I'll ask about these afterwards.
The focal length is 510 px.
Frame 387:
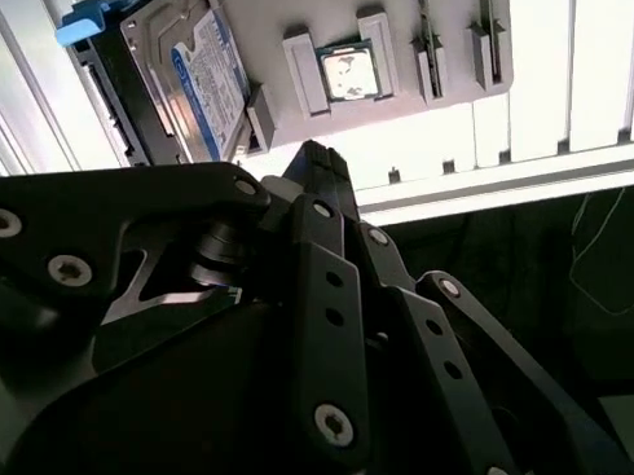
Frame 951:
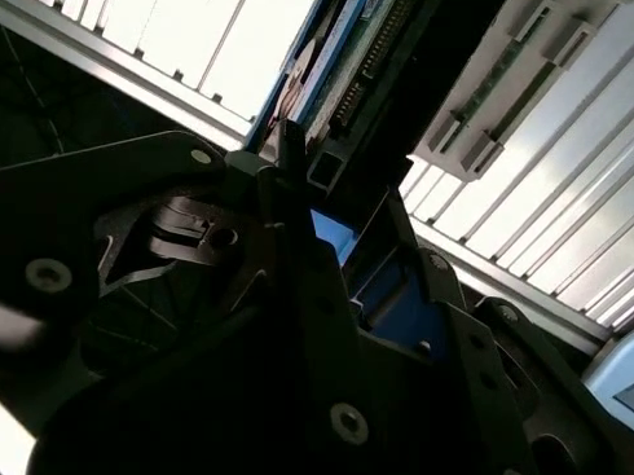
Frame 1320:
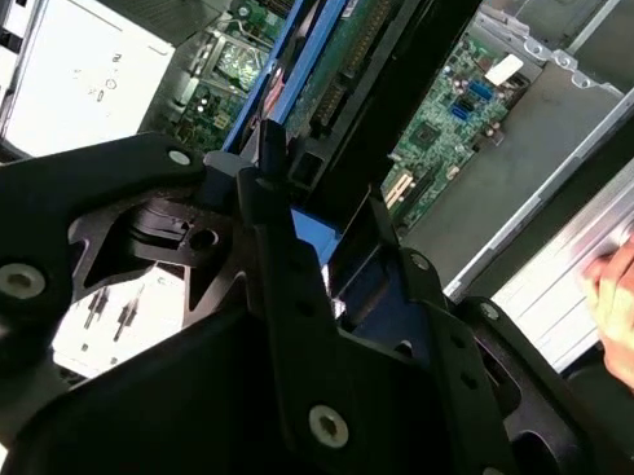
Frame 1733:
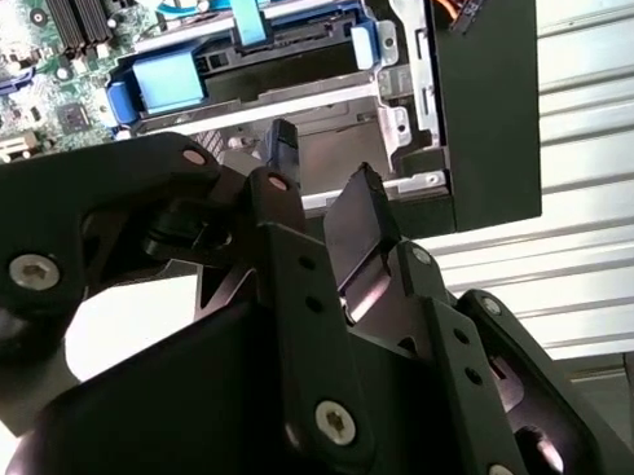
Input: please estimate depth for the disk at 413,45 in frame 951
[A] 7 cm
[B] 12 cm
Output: B
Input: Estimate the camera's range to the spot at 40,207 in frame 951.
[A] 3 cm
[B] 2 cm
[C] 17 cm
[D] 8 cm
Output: D
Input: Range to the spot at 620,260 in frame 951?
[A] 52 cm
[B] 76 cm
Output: A
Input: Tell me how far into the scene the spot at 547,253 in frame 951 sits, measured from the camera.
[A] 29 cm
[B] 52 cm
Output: B
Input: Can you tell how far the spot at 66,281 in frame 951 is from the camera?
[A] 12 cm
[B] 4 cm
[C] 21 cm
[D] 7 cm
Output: D
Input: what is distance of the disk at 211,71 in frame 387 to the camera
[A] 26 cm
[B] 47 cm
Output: A
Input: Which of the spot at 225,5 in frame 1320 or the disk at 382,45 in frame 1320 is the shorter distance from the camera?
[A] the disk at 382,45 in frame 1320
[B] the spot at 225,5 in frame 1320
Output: A
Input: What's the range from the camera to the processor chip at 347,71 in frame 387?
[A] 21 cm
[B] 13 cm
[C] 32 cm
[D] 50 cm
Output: C
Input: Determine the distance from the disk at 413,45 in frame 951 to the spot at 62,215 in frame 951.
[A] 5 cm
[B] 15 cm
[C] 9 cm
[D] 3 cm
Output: C
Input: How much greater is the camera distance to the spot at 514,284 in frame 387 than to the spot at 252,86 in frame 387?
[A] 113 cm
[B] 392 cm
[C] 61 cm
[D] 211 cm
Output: A
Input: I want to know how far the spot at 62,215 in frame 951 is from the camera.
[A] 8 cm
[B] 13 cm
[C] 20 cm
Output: A
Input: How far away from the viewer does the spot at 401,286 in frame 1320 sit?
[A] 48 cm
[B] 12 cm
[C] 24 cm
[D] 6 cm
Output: B
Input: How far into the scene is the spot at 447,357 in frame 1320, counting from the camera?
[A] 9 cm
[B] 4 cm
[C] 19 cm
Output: A
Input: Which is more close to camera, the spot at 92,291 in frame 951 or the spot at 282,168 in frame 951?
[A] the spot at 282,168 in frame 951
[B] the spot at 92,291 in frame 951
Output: B
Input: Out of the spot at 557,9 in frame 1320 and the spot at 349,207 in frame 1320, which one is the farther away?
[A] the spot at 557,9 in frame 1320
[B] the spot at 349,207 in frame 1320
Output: A
